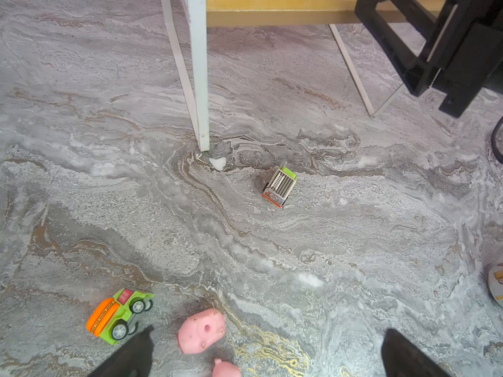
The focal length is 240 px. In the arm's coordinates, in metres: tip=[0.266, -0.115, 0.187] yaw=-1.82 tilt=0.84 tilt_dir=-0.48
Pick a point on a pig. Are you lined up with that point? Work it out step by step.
Pig: at (201, 331)
Spot straight below the gripper: (227, 314)
Error right in the picture: about -0.026 m
Error up in the picture: about -0.012 m
Picture right, in the arm's axes = (cos(yaw), sin(yaw)) = (cos(-1.82), sin(-1.82)) = (-0.247, -0.969)
Picture up, in the arm's axes = (-sin(yaw), cos(yaw)) = (0.969, -0.247)
Move = error right * picture right + error up * picture up = -0.026 * (-0.247, -0.969) + (-0.012) * (0.969, -0.247) = (-0.005, 0.028) m
Target = tip + move = (0.266, -0.115) + (-0.005, 0.028) = (0.261, -0.087) m
Distance to move = sqrt((-0.005)^2 + 0.028^2) = 0.028 m
Lined up (within 0.02 m)? 0.028 >= 0.02, so no
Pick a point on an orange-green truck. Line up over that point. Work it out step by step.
Orange-green truck: at (117, 316)
Spot straight below the gripper: (227, 314)
Error right in the picture: about -0.099 m
Error up in the picture: about 0.002 m
Picture right, in the arm's axes = (cos(yaw), sin(yaw)) = (cos(-1.82), sin(-1.82)) = (-0.247, -0.969)
Picture up, in the arm's axes = (-sin(yaw), cos(yaw)) = (0.969, -0.247)
Move = error right * picture right + error up * picture up = -0.099 * (-0.247, -0.969) + 0.002 * (0.969, -0.247) = (0.026, 0.095) m
Target = tip + move = (0.266, -0.115) + (0.026, 0.095) = (0.292, -0.020) m
Distance to move = sqrt(0.026^2 + 0.095^2) = 0.098 m
Lined up to begin with (within 0.02 m)? 0.098 >= 0.02, so no
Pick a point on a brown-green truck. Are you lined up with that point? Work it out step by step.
Brown-green truck: at (279, 186)
Spot straight below the gripper: (227, 314)
Error right in the picture: about 0.050 m
Error up in the picture: about 0.130 m
Picture right, in the arm's axes = (cos(yaw), sin(yaw)) = (cos(-1.82), sin(-1.82)) = (-0.247, -0.969)
Picture up, in the arm's axes = (-sin(yaw), cos(yaw)) = (0.969, -0.247)
Move = error right * picture right + error up * picture up = 0.050 * (-0.247, -0.969) + 0.130 * (0.969, -0.247) = (0.114, -0.081) m
Target = tip + move = (0.266, -0.115) + (0.114, -0.081) = (0.380, -0.196) m
Distance to move = sqrt(0.114^2 + (-0.081)^2) = 0.140 m
Lined up (within 0.02 m)? 0.140 >= 0.02, so no
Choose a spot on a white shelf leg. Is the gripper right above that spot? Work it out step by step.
White shelf leg: at (201, 91)
Spot straight below the gripper: (227, 314)
Error right in the picture: about -0.041 m
Error up in the picture: about 0.181 m
Picture right, in the arm's axes = (cos(yaw), sin(yaw)) = (cos(-1.82), sin(-1.82)) = (-0.247, -0.969)
Picture up, in the arm's axes = (-sin(yaw), cos(yaw)) = (0.969, -0.247)
Move = error right * picture right + error up * picture up = -0.041 * (-0.247, -0.969) + 0.181 * (0.969, -0.247) = (0.186, -0.005) m
Target = tip + move = (0.266, -0.115) + (0.186, -0.005) = (0.452, -0.120) m
Distance to move = sqrt(0.186^2 + (-0.005)^2) = 0.186 m
Lined up (within 0.02 m)? 0.186 >= 0.02, so no
